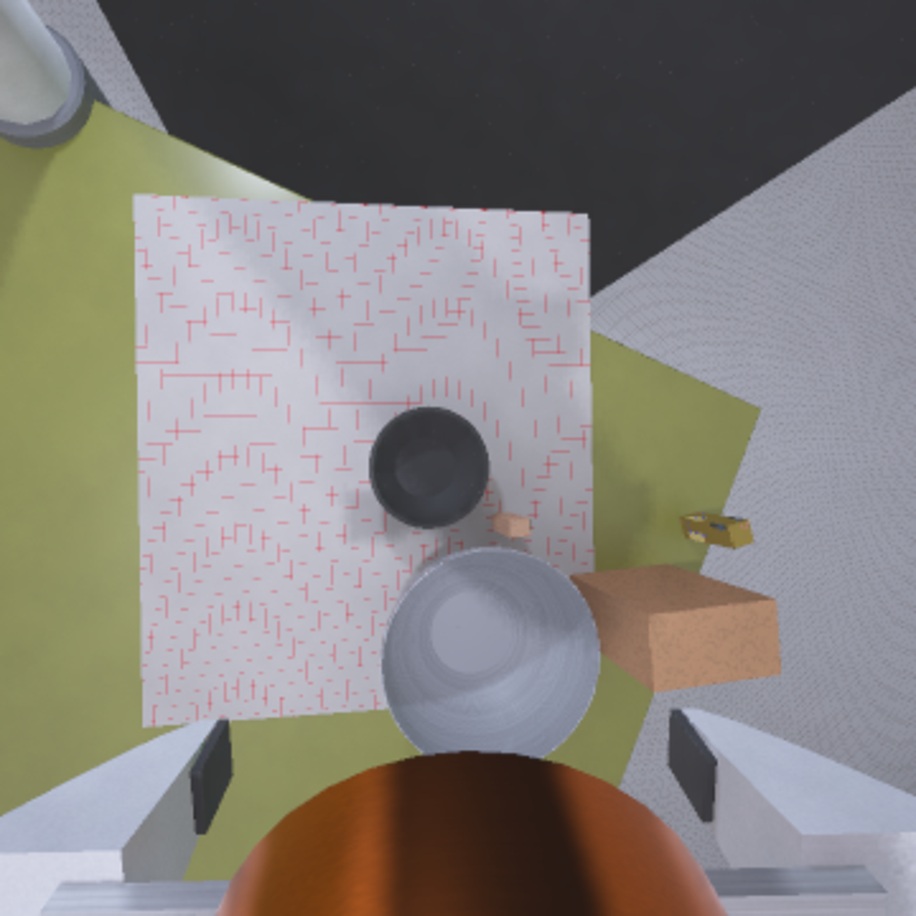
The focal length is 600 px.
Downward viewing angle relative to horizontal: 79 deg
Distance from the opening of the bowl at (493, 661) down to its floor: 3.0 inches
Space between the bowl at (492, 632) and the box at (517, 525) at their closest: 0.3 inches
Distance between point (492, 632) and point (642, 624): 5.9 inches
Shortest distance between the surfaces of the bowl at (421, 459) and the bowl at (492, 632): 1.0 inches
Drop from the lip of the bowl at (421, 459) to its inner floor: 1.0 inches
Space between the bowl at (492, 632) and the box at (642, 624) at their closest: 0.4 inches
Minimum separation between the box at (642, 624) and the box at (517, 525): 2.7 inches
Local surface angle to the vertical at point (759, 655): 90 deg
